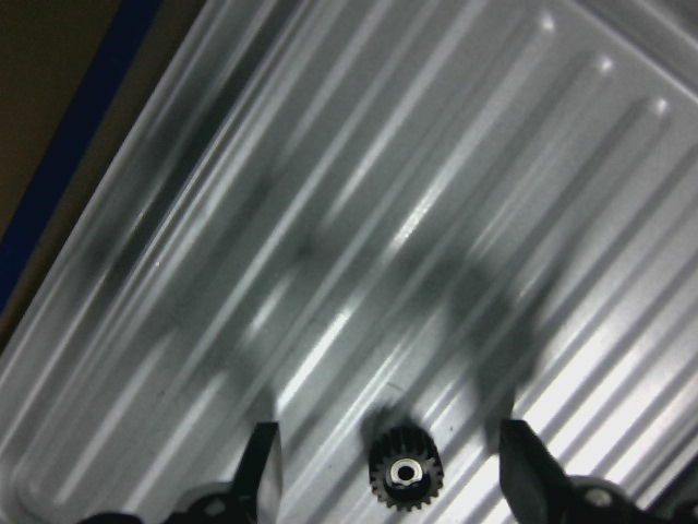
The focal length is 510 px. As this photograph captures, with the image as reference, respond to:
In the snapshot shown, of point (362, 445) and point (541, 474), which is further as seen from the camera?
point (362, 445)

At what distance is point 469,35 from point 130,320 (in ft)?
0.41

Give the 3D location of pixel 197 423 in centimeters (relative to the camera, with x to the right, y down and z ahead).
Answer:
(-4.7, 4.9, 15.6)

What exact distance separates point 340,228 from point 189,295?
49mm

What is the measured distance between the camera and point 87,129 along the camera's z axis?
0.14 m

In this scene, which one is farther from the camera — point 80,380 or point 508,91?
point 80,380

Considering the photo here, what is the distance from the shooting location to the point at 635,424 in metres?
0.15

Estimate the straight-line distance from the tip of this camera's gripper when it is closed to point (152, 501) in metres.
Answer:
0.08

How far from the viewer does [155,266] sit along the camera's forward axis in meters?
0.15

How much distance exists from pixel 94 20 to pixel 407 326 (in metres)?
0.12

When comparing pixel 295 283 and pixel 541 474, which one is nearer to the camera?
pixel 541 474

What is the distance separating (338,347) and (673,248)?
9.8 cm

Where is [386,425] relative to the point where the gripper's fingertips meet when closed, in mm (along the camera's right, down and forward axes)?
(-1, -9, -8)

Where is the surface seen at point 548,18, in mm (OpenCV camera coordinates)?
(51, -64, 132)

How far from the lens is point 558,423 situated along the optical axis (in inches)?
5.87

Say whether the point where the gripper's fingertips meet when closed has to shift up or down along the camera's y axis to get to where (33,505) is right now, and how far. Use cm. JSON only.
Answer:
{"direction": "down", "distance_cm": 2.2}

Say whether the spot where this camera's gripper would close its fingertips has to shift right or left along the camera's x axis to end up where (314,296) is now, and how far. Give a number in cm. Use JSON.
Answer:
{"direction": "left", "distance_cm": 2.2}

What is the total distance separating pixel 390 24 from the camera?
13.4 centimetres

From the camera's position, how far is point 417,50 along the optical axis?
0.442 ft

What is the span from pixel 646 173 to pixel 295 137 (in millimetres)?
96

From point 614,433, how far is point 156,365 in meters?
0.14

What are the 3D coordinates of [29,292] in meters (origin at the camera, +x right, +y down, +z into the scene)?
(-0.098, 0.009, 0.154)

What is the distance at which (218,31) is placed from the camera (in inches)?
5.41

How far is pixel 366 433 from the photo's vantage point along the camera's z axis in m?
0.15

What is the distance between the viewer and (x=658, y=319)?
0.468ft
